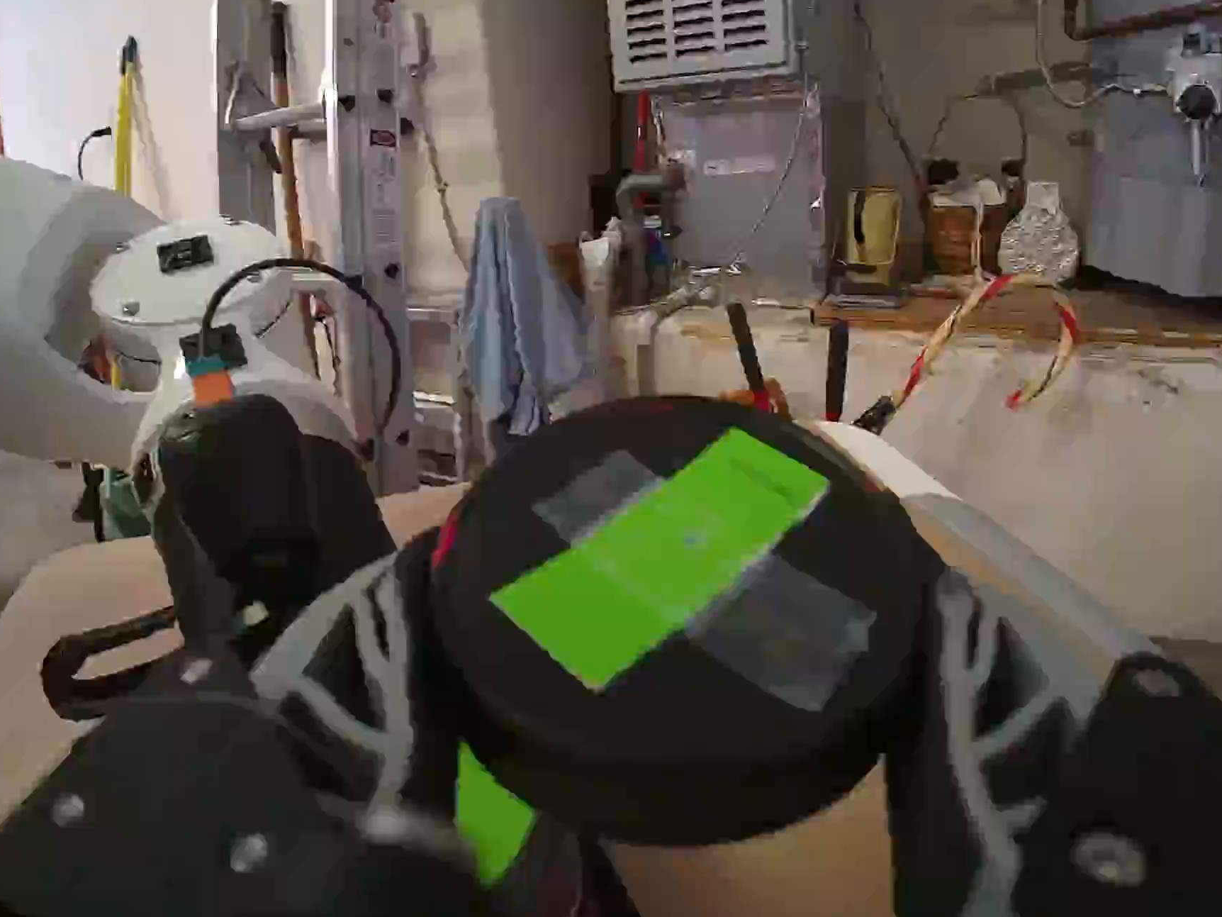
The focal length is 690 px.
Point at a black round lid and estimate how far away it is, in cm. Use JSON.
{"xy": [680, 596], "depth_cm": 8.9}
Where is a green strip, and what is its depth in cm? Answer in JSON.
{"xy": [599, 606], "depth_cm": 8.8}
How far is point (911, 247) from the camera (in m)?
1.491
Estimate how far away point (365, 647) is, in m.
0.081
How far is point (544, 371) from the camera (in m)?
1.224
